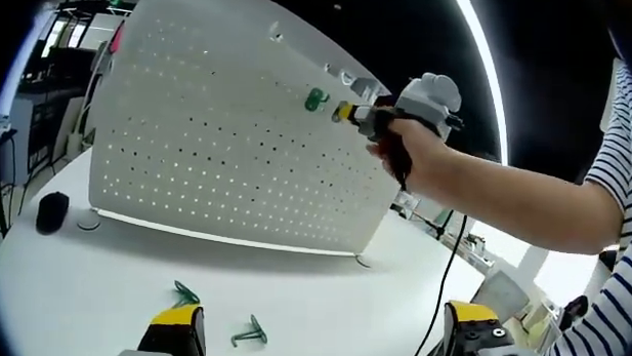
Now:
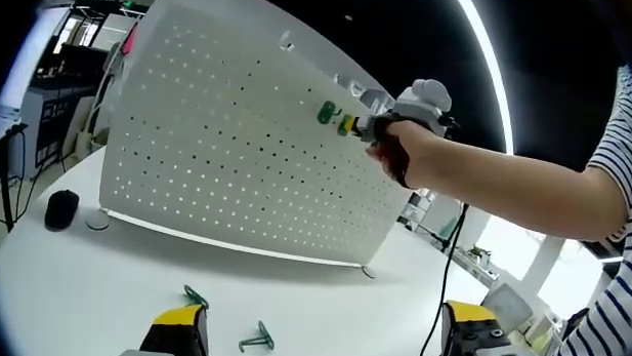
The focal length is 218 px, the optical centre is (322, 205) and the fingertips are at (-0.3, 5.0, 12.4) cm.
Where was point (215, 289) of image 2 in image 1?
[206, 283]
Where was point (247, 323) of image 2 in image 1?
[239, 317]
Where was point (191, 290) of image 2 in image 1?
[181, 285]
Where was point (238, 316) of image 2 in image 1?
[230, 310]
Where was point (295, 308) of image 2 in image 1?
[288, 300]
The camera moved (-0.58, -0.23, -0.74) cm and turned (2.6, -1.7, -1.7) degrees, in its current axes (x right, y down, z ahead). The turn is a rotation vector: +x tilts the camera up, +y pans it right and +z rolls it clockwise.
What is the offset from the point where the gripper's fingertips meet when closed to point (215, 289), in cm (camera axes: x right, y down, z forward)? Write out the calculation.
Same point in image 1: (206, 283)
Lens distortion: too large to triangulate
Depth by eye ≈ 28.6 cm
Right of the camera ≈ -16.4 cm
Down from the camera ≈ 12.7 cm
From the fingertips = (right, down, depth) − fingertips = (-16.4, 12.7, 28.6) − (-0.3, 5.0, 12.4) = (-16.1, 7.7, 16.2) cm
Between the fingers? no
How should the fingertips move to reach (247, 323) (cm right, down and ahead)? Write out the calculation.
Same point in image 1: (239, 317)
Lens distortion: too large to triangulate
Depth by eye ≈ 25.9 cm
Right of the camera ≈ -10.5 cm
Down from the camera ≈ 16.5 cm
From the fingertips = (right, down, depth) − fingertips = (-10.5, 16.5, 25.9) − (-0.3, 5.0, 12.4) = (-10.2, 11.5, 13.5) cm
Between the fingers? no
